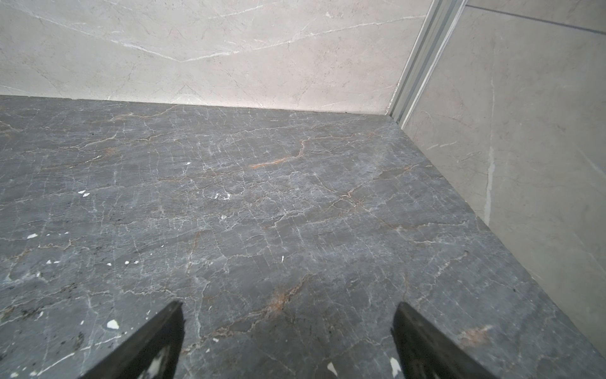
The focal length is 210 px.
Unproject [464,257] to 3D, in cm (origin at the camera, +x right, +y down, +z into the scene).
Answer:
(18.8, 6.8, 23.0)

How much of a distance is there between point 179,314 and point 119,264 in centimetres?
13.7

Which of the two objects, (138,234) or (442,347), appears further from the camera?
(138,234)

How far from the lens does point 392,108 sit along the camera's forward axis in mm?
467

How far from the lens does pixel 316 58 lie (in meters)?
0.393

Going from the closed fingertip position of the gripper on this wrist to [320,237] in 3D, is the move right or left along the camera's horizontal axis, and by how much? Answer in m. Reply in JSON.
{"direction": "right", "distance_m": 0.029}

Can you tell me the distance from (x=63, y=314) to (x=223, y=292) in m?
0.111

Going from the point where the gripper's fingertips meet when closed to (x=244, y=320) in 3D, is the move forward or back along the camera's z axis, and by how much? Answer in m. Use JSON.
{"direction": "forward", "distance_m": 0.069}

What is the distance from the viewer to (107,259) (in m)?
0.184

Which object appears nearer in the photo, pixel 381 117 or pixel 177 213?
pixel 177 213

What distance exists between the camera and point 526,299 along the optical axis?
20.5 centimetres

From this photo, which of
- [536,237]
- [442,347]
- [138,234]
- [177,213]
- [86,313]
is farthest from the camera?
[536,237]

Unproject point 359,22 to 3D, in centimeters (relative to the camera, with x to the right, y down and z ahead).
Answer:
(11.9, -27.2, 37.0)

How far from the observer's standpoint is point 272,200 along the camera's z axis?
25.3cm

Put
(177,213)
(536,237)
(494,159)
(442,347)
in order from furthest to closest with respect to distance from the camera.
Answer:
(494,159) > (536,237) > (177,213) > (442,347)

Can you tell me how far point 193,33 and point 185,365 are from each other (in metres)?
0.416

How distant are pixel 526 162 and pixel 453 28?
0.769 ft

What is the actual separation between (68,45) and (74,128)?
0.455ft

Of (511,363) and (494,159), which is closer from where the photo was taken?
(511,363)

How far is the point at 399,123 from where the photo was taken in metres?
0.466

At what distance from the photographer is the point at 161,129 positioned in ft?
1.075

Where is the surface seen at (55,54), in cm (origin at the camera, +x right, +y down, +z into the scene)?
(-37.5, -20.1, 33.6)

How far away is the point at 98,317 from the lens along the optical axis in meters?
0.154

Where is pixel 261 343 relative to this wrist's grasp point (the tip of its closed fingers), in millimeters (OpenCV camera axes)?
(-23, 55, 61)

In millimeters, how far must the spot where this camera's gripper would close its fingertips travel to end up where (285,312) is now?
88

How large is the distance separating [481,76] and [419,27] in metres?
0.149

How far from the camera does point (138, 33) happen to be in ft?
1.113
